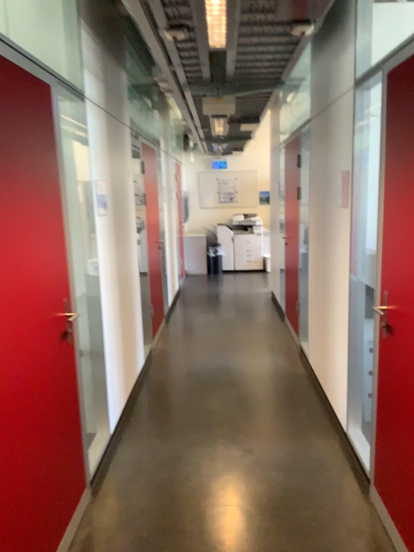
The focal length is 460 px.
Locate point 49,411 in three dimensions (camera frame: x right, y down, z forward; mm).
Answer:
(-637, 577, 1855)

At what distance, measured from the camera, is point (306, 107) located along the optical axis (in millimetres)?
4172

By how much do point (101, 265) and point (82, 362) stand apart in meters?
0.60

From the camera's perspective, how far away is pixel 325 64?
11.2ft

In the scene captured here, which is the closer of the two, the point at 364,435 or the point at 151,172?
the point at 364,435

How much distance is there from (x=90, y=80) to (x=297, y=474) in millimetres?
2795

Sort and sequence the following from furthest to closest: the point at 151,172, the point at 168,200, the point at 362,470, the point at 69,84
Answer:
the point at 168,200 > the point at 151,172 > the point at 362,470 > the point at 69,84

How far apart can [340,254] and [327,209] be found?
43 cm

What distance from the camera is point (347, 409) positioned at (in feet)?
9.53

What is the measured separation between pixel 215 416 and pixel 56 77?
242 centimetres

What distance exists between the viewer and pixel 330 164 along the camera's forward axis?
3.40 meters

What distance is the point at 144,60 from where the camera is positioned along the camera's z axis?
3715 millimetres

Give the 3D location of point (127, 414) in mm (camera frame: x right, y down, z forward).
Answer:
(-563, 1028, 3254)

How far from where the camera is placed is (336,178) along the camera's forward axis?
3.29 m

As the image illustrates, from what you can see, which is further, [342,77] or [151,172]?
[151,172]

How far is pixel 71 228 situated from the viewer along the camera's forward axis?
7.04ft

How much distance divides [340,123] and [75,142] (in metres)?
1.81

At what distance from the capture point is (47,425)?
6.05ft

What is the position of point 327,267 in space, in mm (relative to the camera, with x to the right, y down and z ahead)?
(987, -21, 3699)

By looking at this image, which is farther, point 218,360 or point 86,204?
point 218,360

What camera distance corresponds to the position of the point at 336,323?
10.9 feet

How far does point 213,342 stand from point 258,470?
2.34m

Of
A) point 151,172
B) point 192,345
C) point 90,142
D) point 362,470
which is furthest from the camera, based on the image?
point 192,345
